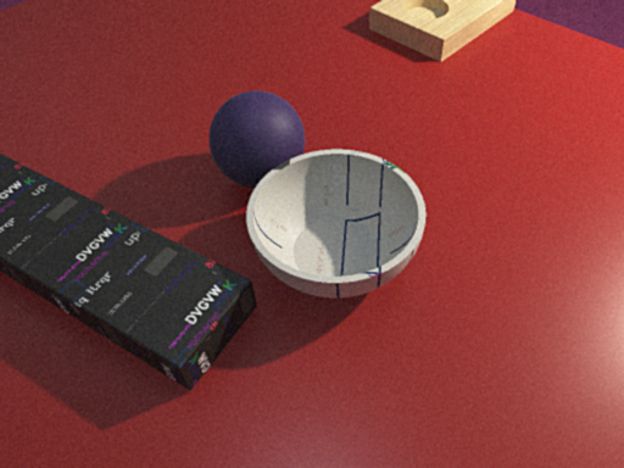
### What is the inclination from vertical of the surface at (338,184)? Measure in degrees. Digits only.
30

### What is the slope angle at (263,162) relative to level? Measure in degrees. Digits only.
77

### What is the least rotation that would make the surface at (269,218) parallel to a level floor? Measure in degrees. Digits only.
62

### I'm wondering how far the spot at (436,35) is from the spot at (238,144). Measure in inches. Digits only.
8

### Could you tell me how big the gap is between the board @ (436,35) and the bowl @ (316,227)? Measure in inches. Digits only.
6

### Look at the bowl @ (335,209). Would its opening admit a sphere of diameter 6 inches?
No.

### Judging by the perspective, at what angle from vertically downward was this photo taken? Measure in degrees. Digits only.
40

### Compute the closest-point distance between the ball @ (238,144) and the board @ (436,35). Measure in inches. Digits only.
6

